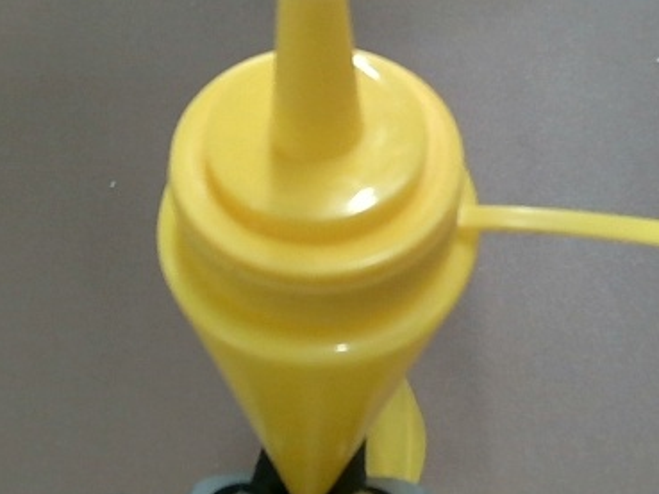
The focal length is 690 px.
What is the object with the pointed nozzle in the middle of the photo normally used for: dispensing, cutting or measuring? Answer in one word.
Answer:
Dispensing
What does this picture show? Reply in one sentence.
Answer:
It shows a close view from above of a yellow plastic squeeze bottle with a tapered nozzle and a thin strap at its side, against a plain grey surface.
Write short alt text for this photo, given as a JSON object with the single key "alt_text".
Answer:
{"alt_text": "A yellow plastic squeeze bottle with a nozzle and a strap, seen from above on a plain grey surface"}
Is pixel <574, 243> nearer the camera than pixel <377, 227>, or is it the reverse?
Answer:
pixel <377, 227>
What is the depth value of the squeeze bottle located at <311, 288> in metres?
Answer:
roughly 0.092 m
Compare the depth of pixel <397, 216> and pixel <209, 11>; which is closer to the camera?
Answer:
pixel <397, 216>
Let me check the distance from the squeeze bottle located at <311, 288> to pixel <574, 243>. (in metres)
Answer:
roughly 0.157 m
